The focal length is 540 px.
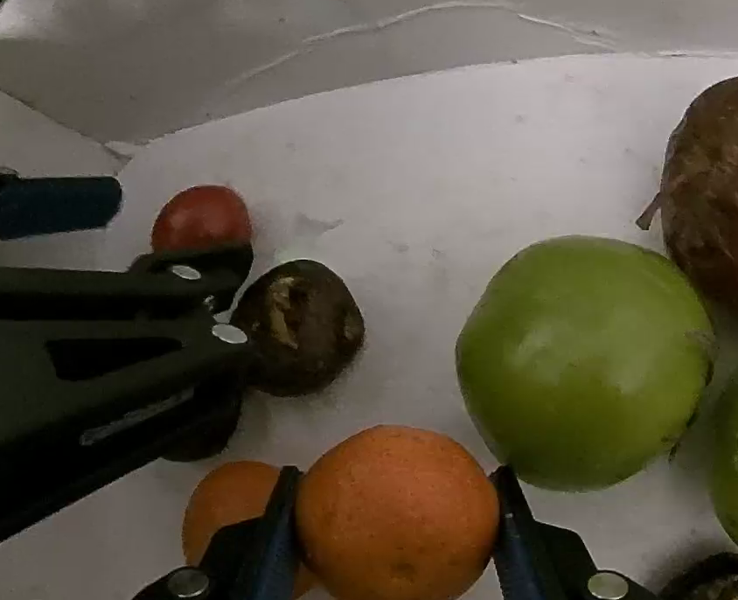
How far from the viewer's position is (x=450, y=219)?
6.57 inches

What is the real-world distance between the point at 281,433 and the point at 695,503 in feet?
0.431

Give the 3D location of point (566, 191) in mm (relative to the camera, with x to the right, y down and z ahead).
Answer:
(61, -35, 157)

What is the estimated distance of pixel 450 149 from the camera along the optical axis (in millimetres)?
171

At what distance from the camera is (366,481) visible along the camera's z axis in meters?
0.095

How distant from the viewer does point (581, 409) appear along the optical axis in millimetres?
95

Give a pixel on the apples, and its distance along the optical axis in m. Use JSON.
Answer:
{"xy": [583, 360], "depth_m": 0.095}

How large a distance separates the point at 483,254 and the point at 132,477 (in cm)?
15.4

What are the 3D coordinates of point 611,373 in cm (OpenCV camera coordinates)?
(4.5, 1.3, 9.3)

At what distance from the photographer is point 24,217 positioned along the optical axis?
5.46 inches

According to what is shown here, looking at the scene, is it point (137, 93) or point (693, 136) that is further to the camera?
point (137, 93)

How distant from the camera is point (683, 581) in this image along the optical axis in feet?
0.376

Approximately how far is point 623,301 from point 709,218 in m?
0.034

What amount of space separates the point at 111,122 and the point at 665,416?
0.212 meters

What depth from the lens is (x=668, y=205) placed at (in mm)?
115

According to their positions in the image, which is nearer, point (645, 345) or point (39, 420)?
point (39, 420)

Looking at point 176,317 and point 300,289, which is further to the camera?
point 300,289

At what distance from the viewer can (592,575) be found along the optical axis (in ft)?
0.241
